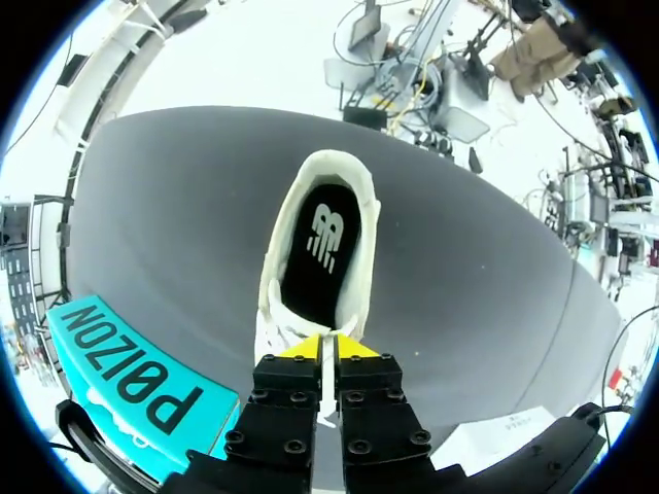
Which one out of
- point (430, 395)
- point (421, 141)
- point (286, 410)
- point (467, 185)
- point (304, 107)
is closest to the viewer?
point (286, 410)

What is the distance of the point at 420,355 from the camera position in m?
0.248

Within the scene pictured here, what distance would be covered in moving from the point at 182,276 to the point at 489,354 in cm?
47.2

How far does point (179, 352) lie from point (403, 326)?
333 millimetres

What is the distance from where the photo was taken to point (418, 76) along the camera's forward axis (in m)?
0.672

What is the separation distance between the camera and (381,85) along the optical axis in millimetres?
749

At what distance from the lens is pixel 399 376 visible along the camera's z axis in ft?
0.245

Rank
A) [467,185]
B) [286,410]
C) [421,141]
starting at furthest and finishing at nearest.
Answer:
1. [421,141]
2. [467,185]
3. [286,410]

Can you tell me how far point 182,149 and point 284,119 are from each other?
0.513 feet

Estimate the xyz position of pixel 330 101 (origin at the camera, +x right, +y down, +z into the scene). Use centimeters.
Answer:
(-0.1, -71.5, 84.7)

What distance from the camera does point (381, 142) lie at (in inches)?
9.10

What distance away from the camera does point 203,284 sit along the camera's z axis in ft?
0.806

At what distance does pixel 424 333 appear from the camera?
0.246m

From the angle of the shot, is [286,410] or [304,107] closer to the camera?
[286,410]

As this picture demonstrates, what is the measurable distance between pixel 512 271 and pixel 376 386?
30.3 cm

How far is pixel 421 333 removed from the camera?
24.6cm

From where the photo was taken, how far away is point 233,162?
23.5 cm

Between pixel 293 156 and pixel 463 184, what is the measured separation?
0.216 metres

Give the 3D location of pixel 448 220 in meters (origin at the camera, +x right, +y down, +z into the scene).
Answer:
(0.144, -0.039, 0.236)

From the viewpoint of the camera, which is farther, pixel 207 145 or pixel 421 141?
pixel 421 141

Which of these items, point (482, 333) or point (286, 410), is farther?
point (482, 333)

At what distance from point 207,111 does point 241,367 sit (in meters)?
0.371

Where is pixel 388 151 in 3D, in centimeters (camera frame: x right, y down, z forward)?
(6.9, -12.0, 23.2)
